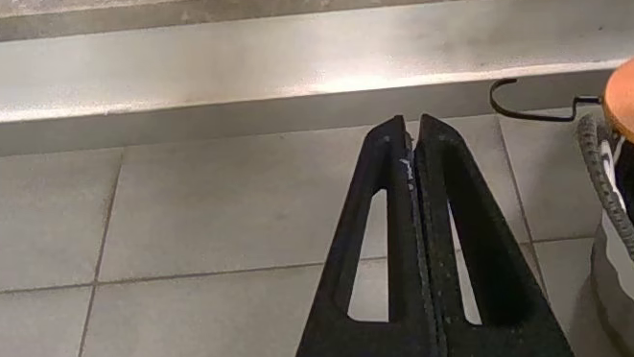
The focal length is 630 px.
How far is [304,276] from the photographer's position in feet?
2.629

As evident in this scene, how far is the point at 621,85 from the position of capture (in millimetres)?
520

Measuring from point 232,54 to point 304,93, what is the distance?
11.6 centimetres

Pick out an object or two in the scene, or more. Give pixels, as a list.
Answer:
- wire hook (537,117)

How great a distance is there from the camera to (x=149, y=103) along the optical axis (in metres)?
0.933

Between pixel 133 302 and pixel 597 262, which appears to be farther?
pixel 133 302

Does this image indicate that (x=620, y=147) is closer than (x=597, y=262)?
Yes

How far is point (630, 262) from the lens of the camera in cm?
48.3

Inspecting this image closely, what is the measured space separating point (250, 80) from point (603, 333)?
0.565 m

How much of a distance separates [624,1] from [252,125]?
54.9cm

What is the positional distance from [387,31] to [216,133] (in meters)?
0.306

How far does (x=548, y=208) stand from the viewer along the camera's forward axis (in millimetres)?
822

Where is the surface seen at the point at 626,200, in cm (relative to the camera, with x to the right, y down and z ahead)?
(26.8, 1.9, 52.6)

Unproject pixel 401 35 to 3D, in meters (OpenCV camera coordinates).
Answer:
(0.117, -0.195, 0.844)

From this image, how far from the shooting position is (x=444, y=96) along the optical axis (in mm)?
912

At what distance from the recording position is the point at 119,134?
969 millimetres

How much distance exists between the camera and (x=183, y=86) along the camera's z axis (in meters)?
0.914

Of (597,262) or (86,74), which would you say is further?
(86,74)
